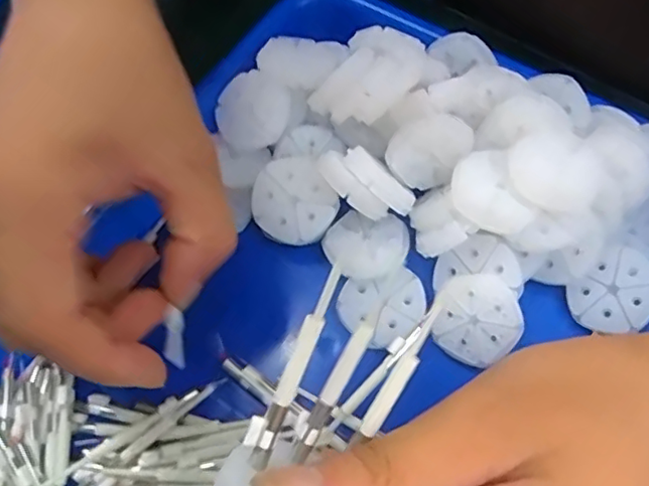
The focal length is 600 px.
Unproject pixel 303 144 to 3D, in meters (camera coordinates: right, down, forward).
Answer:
(-0.009, -0.047, 0.294)

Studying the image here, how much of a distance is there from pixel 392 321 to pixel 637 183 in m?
0.119

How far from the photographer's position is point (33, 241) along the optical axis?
18.7cm

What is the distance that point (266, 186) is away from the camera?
27.8 cm

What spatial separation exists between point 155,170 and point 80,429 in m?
0.122

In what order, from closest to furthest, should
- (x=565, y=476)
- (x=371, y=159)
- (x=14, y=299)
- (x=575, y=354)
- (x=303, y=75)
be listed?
(x=565, y=476)
(x=575, y=354)
(x=14, y=299)
(x=371, y=159)
(x=303, y=75)

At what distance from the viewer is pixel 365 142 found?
11.35 inches

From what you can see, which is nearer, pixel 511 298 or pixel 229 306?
pixel 511 298

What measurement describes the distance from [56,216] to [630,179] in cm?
21.9

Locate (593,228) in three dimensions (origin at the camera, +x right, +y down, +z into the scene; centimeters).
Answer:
(11.2, -0.6, 24.4)

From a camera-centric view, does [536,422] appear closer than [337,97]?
Yes

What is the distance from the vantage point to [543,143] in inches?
9.75

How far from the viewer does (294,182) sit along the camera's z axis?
0.907ft

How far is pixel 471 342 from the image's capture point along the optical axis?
250 mm

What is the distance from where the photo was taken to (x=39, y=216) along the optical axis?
0.187 metres

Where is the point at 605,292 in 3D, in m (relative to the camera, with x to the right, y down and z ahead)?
(0.122, 0.022, 0.253)

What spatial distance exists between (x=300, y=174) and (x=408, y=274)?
0.066 meters

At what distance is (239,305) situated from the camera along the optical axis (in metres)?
0.273

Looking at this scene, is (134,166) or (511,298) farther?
(511,298)

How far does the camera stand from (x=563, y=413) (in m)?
0.147

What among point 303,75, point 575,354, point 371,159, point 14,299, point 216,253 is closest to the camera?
point 575,354

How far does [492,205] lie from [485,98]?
5.8 centimetres

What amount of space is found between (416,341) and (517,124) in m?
0.104
